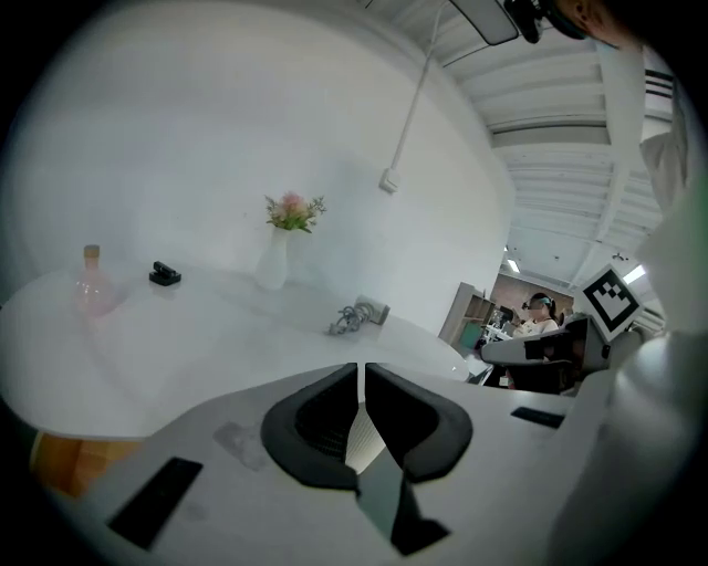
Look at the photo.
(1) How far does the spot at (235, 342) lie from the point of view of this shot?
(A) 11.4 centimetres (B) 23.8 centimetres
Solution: (B)
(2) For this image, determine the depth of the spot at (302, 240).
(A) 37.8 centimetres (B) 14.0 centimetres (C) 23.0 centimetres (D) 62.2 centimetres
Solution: (D)
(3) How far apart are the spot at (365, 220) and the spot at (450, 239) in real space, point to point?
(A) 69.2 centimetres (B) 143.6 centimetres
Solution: (A)
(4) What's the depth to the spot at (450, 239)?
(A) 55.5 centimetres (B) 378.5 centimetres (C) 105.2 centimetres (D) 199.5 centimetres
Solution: (C)
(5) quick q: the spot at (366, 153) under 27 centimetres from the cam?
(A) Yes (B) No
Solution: (B)
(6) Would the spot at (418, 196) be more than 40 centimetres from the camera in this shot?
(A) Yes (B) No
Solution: (A)
